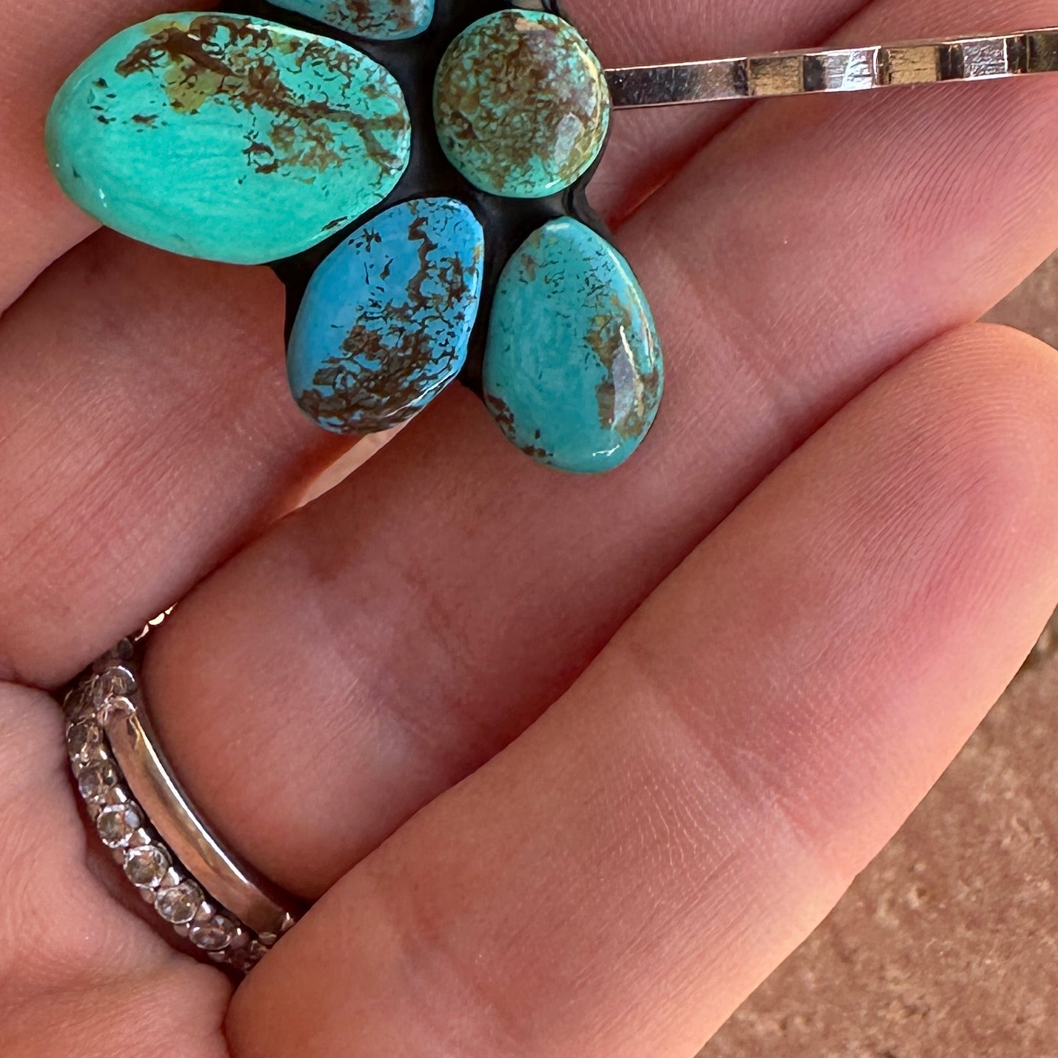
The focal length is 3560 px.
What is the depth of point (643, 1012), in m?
0.19
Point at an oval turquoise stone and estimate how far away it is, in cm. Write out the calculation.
Pixel: (226, 135)
Edges: (47, 129), (412, 141)
Size in pixels = √((412 − 47)² + (141 − 129)²) = 365 px
Real size ≈ 2.0 cm
Distance = focal length × real size ÷ size in pixels = 3560 × 2.0 ÷ 365 = 19.5 cm
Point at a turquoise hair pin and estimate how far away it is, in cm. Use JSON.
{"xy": [489, 95], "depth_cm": 19.6}
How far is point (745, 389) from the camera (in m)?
0.20
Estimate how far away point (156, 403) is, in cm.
20.4
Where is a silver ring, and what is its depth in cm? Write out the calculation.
Pixel: (163, 827)
Edges: (77, 680), (250, 971)
Size in pixels = √((250 − 77)² + (971 − 680)²) = 339 px
Real size ≈ 1.9 cm
Distance = focal length × real size ÷ size in pixels = 3560 × 1.9 ÷ 339 = 20.0 cm
